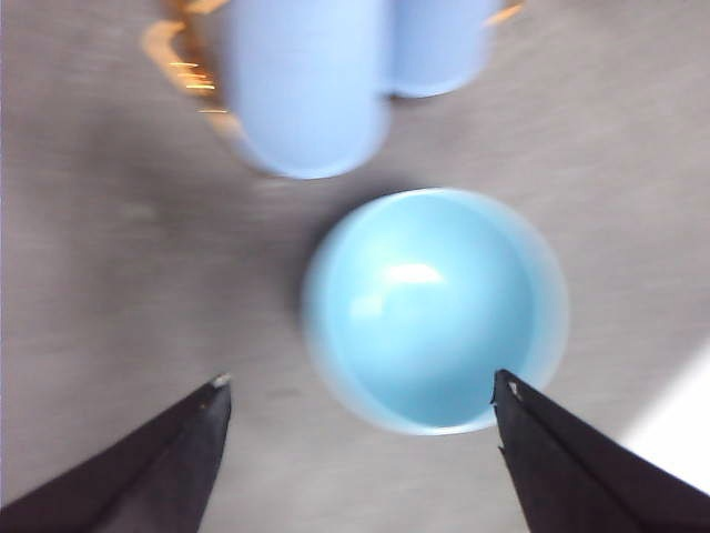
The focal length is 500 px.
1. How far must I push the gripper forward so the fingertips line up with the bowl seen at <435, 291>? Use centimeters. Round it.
about 18 centimeters
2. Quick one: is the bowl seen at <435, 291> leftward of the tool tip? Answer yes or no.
no
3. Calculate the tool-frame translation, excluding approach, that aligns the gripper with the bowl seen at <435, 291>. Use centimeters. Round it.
right: 4 centimeters, then down: 5 centimeters
